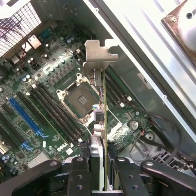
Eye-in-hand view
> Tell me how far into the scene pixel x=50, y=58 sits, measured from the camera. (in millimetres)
Around 337 millimetres
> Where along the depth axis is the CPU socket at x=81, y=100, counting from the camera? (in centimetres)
Around 34.4 centimetres
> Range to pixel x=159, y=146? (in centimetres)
Around 38.3 centimetres
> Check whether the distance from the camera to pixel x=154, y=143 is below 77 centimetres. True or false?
True
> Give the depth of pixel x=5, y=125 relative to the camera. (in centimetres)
Around 33.0 centimetres
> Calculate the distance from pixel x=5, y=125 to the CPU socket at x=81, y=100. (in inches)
Around 6.7 inches
